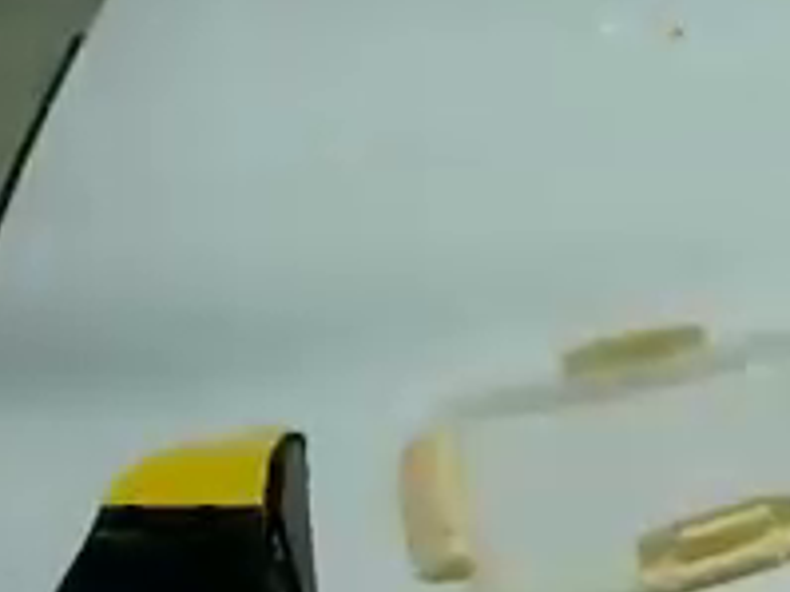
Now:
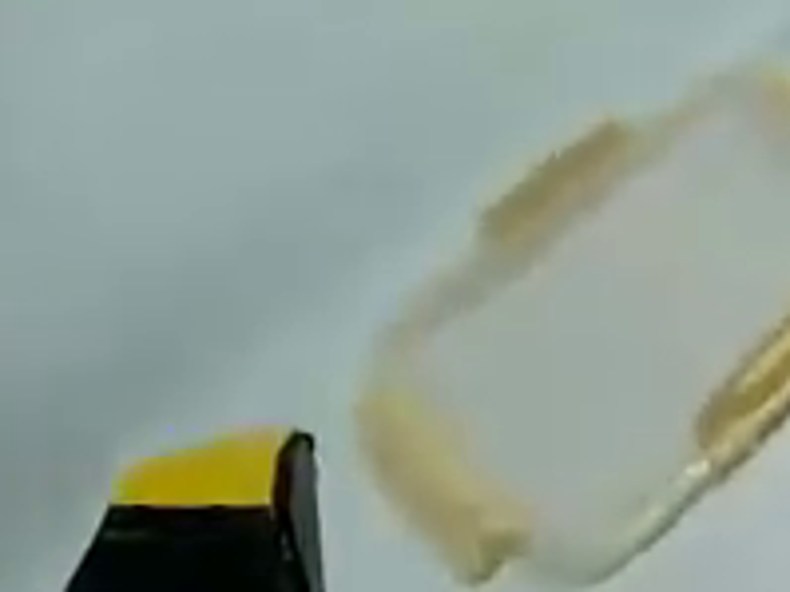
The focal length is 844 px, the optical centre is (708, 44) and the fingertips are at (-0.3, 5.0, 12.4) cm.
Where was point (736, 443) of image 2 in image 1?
[672, 580]
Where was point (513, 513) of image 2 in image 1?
[475, 548]
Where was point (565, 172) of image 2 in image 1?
[642, 348]
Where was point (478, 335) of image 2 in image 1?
[518, 433]
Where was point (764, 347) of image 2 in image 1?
[712, 516]
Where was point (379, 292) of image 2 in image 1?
[463, 374]
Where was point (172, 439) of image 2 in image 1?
[206, 428]
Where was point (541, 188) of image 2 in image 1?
[616, 351]
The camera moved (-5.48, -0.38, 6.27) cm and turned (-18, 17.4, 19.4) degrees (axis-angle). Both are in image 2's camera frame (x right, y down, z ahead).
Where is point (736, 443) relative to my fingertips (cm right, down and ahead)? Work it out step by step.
Same point in image 1: (672, 580)
Lens distortion: too large to triangulate
Depth by eye ≈ 22.2 cm
Right of the camera ≈ 0.8 cm
Down from the camera ≈ 11.4 cm
Offset = (right, down, depth) − fingertips = (0.8, 11.4, 22.2) − (-0.3, 5.0, 12.4) = (1.1, 6.4, 9.8) cm
Would the fingertips close on that exact spot? no
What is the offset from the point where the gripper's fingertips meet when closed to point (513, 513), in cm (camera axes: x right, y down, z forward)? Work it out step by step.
Same point in image 1: (475, 548)
Lens distortion: too large to triangulate
Depth by eye ≈ 21.1 cm
Right of the camera ≈ -5.6 cm
Down from the camera ≈ 13.5 cm
Offset = (right, down, depth) − fingertips = (-5.6, 13.5, 21.1) − (-0.3, 5.0, 12.4) = (-5.3, 8.5, 8.7) cm
Would the fingertips close on that exact spot? no
